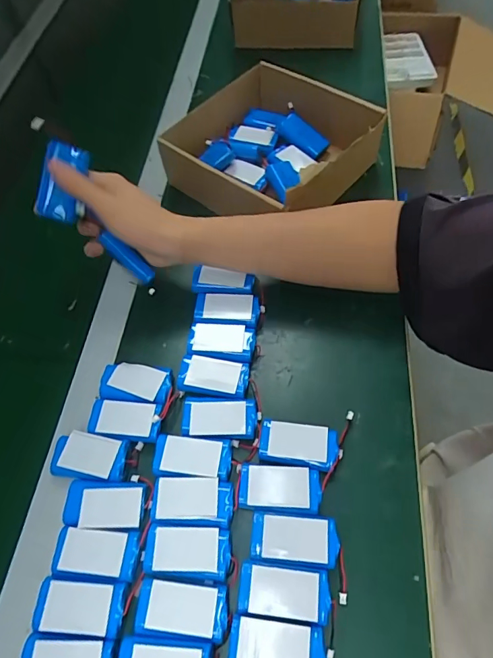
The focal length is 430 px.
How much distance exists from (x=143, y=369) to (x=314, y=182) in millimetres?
259

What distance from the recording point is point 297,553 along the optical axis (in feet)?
1.090

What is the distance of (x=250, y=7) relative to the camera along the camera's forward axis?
657mm

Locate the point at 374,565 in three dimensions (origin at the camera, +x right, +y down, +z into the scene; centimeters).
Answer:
(10.2, 18.7, 34.0)

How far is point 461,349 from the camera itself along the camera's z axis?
39.8 cm

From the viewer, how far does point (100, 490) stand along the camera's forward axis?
365 mm

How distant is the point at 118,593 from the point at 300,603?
0.456 feet

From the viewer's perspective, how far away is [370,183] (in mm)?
592

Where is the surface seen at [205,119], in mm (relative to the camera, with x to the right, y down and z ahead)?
(-54, -276, 565)

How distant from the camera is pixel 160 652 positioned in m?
0.306

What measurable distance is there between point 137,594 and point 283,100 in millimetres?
602

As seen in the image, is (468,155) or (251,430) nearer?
(251,430)

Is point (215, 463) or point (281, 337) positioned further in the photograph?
point (281, 337)

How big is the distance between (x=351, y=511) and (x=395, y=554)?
4.5 centimetres

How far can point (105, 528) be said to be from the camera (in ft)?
1.150

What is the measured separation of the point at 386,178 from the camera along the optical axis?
0.591 m

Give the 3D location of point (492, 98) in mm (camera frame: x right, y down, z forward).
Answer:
(747, -700, 1297)

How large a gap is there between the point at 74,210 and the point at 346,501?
35.7cm

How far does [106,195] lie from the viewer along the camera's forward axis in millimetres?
401

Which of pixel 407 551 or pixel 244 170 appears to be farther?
pixel 244 170

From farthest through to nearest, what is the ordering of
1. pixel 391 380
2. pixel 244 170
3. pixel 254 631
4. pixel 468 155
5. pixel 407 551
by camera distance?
pixel 468 155, pixel 244 170, pixel 391 380, pixel 407 551, pixel 254 631

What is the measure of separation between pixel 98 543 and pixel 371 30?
85.4cm

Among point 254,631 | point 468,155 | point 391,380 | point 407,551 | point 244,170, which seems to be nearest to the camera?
point 254,631
